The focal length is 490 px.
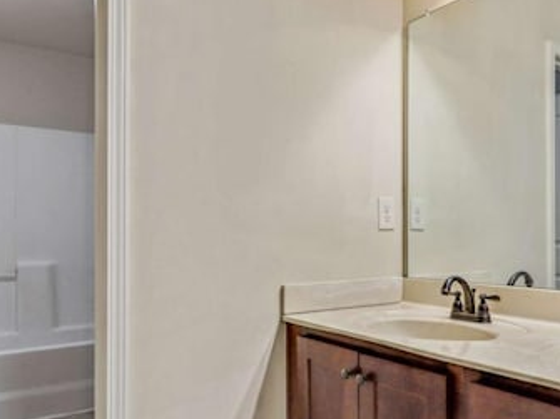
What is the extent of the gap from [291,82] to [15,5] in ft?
7.31

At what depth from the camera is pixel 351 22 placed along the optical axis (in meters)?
1.81

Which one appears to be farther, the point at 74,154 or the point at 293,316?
the point at 74,154

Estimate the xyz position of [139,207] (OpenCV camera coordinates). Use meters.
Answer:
(-0.37, 0.00, 1.40)

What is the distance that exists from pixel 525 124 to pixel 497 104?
0.47 ft

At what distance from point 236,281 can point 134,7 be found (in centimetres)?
81

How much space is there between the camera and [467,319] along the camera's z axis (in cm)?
147

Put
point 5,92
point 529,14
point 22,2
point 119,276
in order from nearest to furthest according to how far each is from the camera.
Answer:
1. point 119,276
2. point 529,14
3. point 22,2
4. point 5,92

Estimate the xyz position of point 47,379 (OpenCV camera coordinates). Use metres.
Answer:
(-1.37, 1.03, 3.08)

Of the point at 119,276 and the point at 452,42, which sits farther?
the point at 452,42

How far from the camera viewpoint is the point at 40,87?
12.3 ft

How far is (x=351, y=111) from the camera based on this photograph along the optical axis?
179 centimetres

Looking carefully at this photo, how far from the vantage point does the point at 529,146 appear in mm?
1606

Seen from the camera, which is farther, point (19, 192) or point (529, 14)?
point (19, 192)

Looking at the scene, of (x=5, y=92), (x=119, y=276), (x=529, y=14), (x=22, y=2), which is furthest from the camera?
(x=5, y=92)

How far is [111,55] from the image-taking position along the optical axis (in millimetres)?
1380

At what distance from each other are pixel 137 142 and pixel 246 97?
0.37 m

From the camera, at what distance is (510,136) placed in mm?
1680

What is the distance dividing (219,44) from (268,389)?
1.08 meters

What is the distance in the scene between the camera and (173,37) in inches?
58.0

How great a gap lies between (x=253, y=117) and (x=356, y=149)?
42cm

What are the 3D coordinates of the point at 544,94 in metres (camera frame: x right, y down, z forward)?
(0.87, -0.38, 1.56)

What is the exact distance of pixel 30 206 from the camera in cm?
372
